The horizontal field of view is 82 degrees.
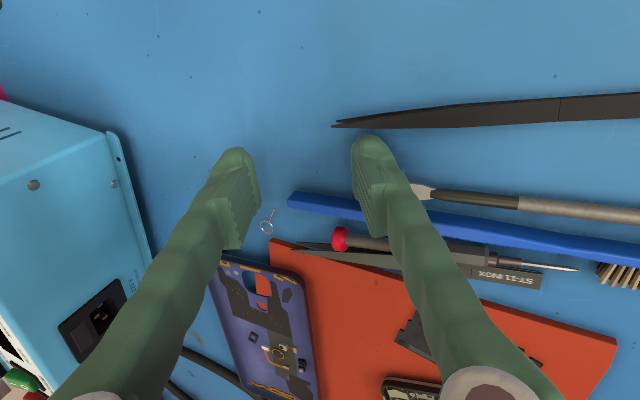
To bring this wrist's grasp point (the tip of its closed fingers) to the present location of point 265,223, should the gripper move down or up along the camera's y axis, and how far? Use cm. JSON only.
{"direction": "down", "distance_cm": 2.7}

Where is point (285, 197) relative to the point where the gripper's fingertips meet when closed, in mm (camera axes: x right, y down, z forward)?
(-12, 11, 35)

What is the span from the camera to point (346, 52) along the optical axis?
154 millimetres

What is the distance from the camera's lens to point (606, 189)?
0.464ft

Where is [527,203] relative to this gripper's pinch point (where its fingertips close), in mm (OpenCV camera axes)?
(92, 14, -25)

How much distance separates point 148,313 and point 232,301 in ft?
0.630

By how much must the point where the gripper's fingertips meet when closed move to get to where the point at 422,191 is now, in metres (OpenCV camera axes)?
(0.054, 0.008, -0.007)

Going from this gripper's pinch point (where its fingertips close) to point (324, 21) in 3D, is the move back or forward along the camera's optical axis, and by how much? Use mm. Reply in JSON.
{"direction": "back", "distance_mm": 25}

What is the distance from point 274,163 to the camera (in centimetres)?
20.1

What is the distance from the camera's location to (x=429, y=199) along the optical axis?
0.572 feet

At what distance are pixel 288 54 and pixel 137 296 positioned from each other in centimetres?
11.7

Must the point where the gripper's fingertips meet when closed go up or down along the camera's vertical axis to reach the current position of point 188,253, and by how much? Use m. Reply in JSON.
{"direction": "down", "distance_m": 0.029}

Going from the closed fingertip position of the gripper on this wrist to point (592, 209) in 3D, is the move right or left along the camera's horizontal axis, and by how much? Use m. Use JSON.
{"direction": "right", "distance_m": 0.112}

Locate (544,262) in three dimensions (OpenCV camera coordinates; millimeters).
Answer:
(102, 28, 168)

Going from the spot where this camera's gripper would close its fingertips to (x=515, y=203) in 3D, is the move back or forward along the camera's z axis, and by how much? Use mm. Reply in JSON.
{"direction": "back", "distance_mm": 24}

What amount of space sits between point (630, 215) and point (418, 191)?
0.078 metres

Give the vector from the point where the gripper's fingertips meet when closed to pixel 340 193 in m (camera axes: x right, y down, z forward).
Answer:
(0.018, 0.009, 0.017)

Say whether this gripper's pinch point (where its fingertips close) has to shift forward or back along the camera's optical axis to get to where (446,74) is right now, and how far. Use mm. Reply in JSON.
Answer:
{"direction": "back", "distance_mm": 33}

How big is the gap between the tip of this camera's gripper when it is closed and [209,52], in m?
0.076

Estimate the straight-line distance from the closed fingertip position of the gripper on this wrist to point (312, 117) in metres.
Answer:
0.027
